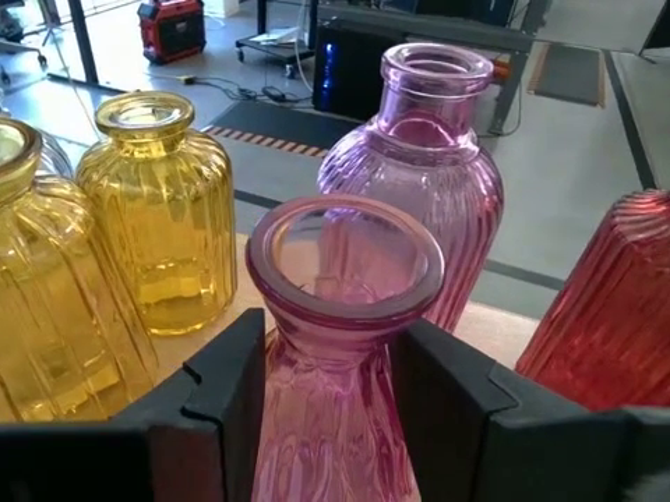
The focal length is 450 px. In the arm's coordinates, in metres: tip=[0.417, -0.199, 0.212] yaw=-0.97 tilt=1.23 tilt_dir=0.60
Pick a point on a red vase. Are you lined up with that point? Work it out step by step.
Red vase: at (653, 301)
Spot straight below the gripper: (330, 328)
Gap right in the picture: about 0.093 m
Gap up in the picture: about 0.016 m
Picture right, in the arm's axes = (cos(yaw), sin(yaw)) = (cos(-0.97), sin(-0.97)) = (0.565, -0.825)
Picture up, in the arm's axes = (-sin(yaw), cos(yaw)) = (0.825, 0.565)
Move = gap right * picture right + gap up * picture up = 0.093 * (0.565, -0.825) + 0.016 * (0.825, 0.565) = (0.066, -0.068) m
Target = tip + move = (0.417, -0.199) + (0.066, -0.068) = (0.483, -0.267) m
Distance to move = sqrt(0.066^2 + (-0.068)^2) = 0.095 m
Lined up (within 0.02 m)? 0.095 >= 0.02, so no
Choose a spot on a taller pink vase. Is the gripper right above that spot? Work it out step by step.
Taller pink vase: at (416, 154)
Spot straight below the gripper: (330, 328)
Gap right in the picture: about 0.026 m
Gap up in the picture: about 0.045 m
Picture right, in the arm's axes = (cos(yaw), sin(yaw)) = (cos(-0.97), sin(-0.97)) = (0.565, -0.825)
Picture up, in the arm's axes = (-sin(yaw), cos(yaw)) = (0.825, 0.565)
Move = gap right * picture right + gap up * picture up = 0.026 * (0.565, -0.825) + 0.045 * (0.825, 0.565) = (0.052, 0.004) m
Target = tip + move = (0.417, -0.199) + (0.052, 0.004) = (0.469, -0.195) m
Distance to move = sqrt(0.052^2 + 0.004^2) = 0.052 m
Lined up (within 0.02 m)? 0.052 >= 0.02, so no
